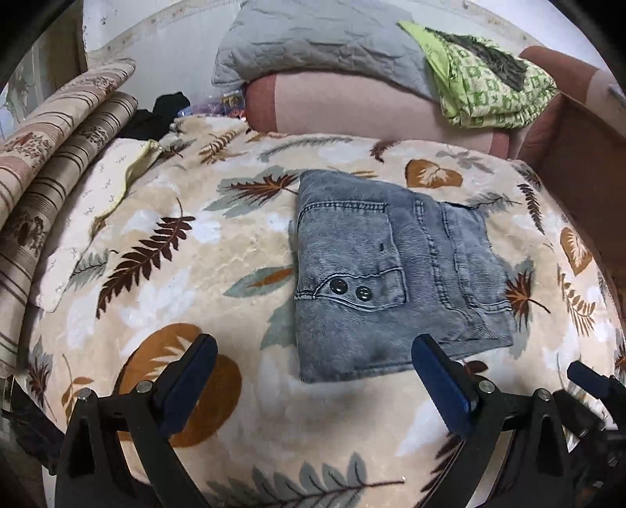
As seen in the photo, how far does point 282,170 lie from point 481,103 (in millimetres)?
514

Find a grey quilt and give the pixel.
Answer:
[321,42]

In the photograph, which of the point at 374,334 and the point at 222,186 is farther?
the point at 222,186

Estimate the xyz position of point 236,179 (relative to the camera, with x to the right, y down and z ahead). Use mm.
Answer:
(-130, -153, 379)

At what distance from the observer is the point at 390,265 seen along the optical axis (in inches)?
8.03

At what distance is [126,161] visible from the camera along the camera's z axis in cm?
36.3

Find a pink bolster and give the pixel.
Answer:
[352,113]

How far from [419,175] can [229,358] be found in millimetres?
422

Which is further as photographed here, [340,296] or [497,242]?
[497,242]

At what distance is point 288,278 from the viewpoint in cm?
24.4

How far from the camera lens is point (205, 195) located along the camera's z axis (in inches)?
13.78

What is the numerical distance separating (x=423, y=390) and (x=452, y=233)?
171mm

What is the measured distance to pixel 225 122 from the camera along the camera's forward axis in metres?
0.52

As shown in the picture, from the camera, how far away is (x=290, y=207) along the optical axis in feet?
1.05

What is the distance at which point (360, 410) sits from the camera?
0.16 meters

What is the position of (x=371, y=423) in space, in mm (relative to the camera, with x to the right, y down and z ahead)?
(46, 120, 153)

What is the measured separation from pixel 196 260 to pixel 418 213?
0.856 ft

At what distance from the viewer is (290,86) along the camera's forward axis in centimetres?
49.0

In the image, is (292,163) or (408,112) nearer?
(292,163)

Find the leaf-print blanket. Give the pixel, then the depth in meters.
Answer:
(164, 273), 0.246 meters
